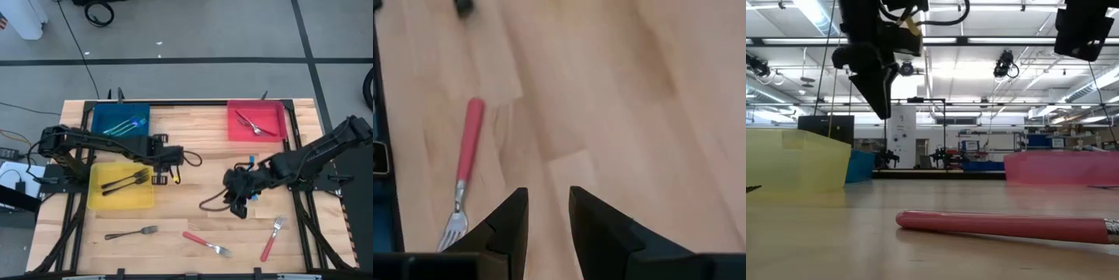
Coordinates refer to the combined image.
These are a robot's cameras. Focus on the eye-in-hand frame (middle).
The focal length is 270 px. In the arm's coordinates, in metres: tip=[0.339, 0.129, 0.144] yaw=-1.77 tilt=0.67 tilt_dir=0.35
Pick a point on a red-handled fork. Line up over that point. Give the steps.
Red-handled fork: pixel (461, 179)
Going straight down, the gripper lands at: (600, 201)
Offset right in the picture ~ -0.148 m
Offset up in the picture ~ 0.024 m
Picture right, in the arm's axes = (cos(yaw), sin(yaw)) = (cos(-1.77), sin(-1.77)) = (-0.198, -0.980)
Picture up, in the arm's axes = (-sin(yaw), cos(yaw)) = (0.980, -0.198)
Move = offset right * picture right + offset up * picture up = -0.148 * (-0.198, -0.980) + 0.024 * (0.980, -0.198) = (0.053, 0.140) m
New position = tip + move = (0.339, 0.129) + (0.053, 0.140) = (0.392, 0.269) m
Length of the move = sqrt(0.053**2 + 0.140**2) = 0.150 m
Lined up to begin with (within 0.02 m)? 0.150 >= 0.02, so no
